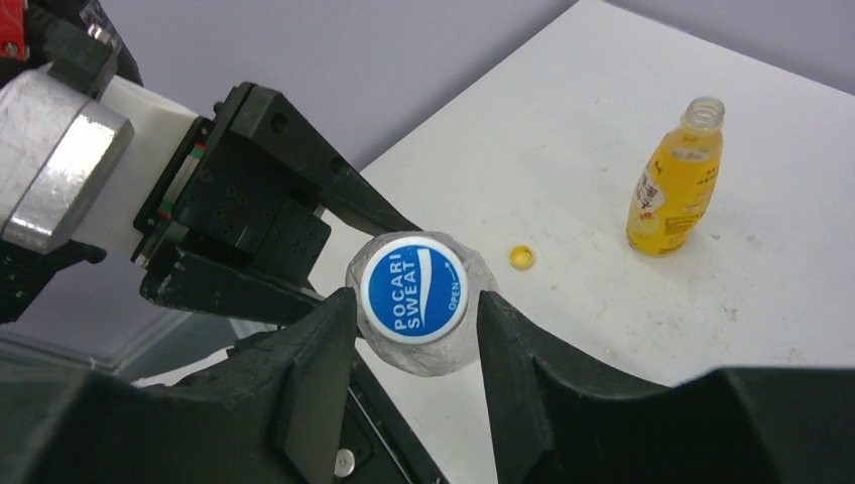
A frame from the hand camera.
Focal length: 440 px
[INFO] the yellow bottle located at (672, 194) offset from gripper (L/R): 25 centimetres to the right
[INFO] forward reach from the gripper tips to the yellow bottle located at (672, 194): 23 centimetres
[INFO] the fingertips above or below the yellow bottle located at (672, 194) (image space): below
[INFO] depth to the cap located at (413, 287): 14 centimetres
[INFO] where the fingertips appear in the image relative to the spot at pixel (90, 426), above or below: above
